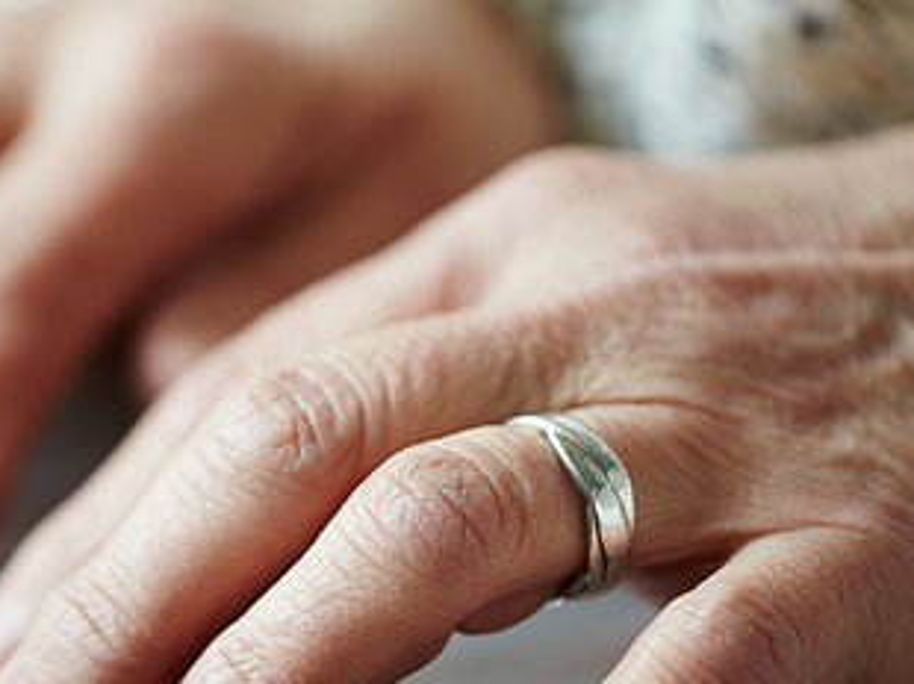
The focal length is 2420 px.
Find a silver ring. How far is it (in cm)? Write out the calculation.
Pixel: (597, 499)
Endpoints: (567, 414), (617, 585)
Span in pixels = sqrt((617 - 567)^2 + (585 - 414)^2) = 178 px
Real span ≈ 1.7 cm
Distance = focal length * real span / span in pixels = 2420 * 1.7 / 178 = 23.1 cm
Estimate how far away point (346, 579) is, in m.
0.220
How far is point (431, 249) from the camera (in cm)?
26.8
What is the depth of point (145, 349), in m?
0.321
